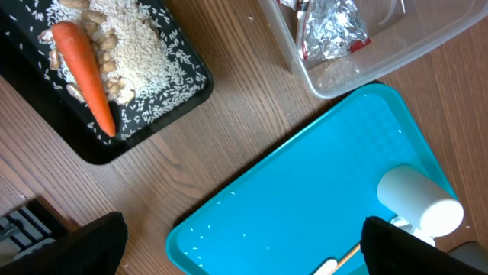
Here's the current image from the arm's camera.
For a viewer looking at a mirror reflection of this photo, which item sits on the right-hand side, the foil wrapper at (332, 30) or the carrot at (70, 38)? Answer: The carrot
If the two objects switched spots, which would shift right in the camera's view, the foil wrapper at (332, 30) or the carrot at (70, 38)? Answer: The carrot
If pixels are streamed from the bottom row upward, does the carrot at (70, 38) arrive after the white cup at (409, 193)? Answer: Yes
